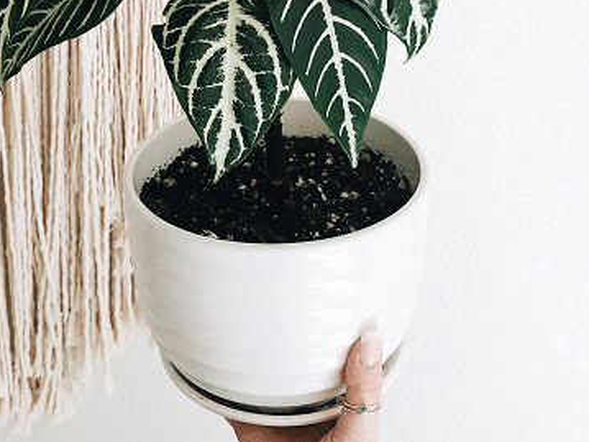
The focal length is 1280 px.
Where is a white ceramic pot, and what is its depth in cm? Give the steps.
Position in the image: (273, 290)
Endpoints: (145, 313), (420, 263)
Size in the image = sqrt((420 - 145)**2 + (313 - 263)**2) = 280 px
Actual size ~ 14.4 cm
Depth = focal length * actual size / size in the image = 1280 * 14.4 / 280 = 65.8 cm
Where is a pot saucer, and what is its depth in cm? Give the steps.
Position in the image: (274, 413)
Endpoints: (182, 391), (392, 382)
Size in the image = sqrt((392 - 182)**2 + (391 - 382)**2) = 210 px
Actual size ~ 11.4 cm
Depth = focal length * actual size / size in the image = 1280 * 11.4 / 210 = 69.5 cm
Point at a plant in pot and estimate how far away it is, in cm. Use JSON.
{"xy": [264, 22], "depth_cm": 62.7}
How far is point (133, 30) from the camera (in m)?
0.96
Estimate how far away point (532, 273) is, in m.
1.07
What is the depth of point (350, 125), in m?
0.58
